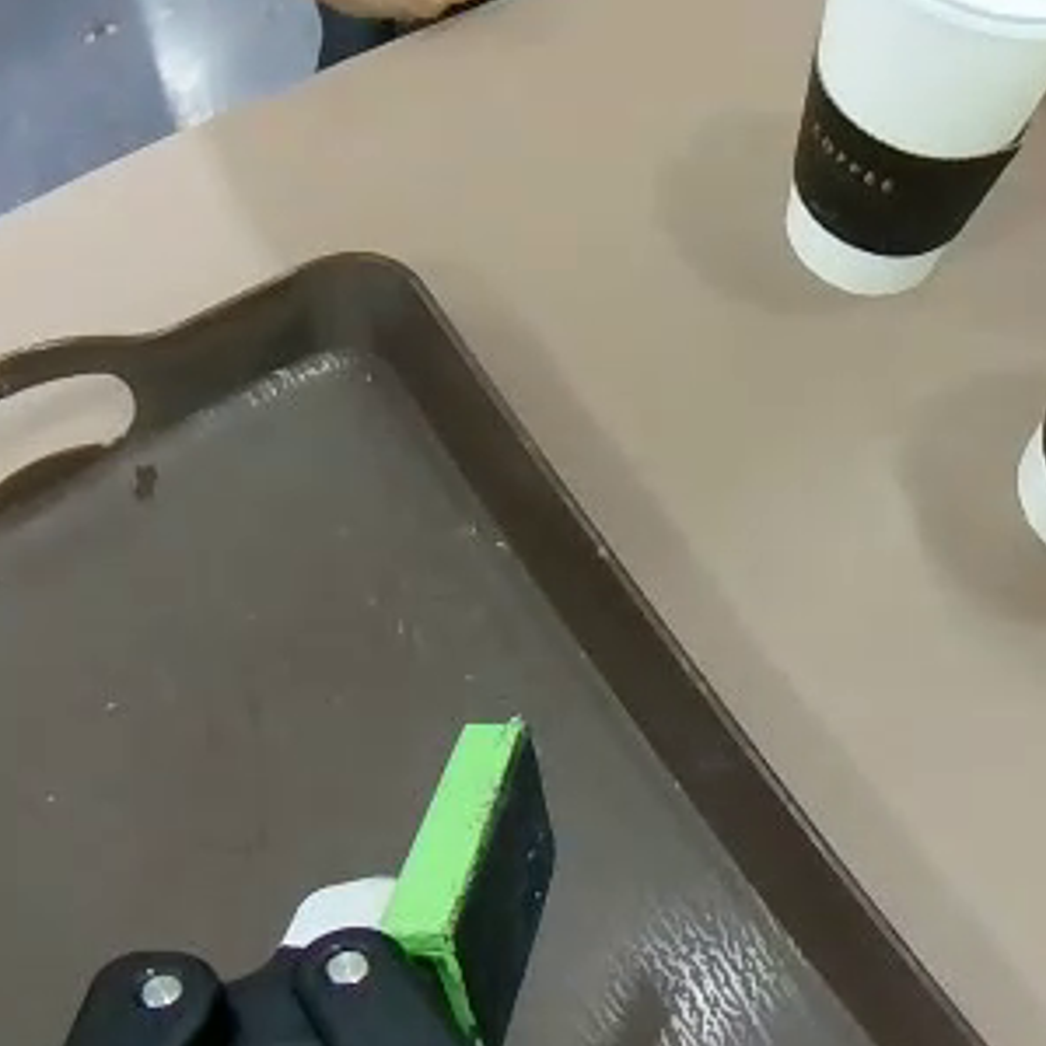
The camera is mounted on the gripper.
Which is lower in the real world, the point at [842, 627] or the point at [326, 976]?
point at [842, 627]

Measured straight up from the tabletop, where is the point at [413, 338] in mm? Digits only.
20

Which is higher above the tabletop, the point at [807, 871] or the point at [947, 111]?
point at [947, 111]

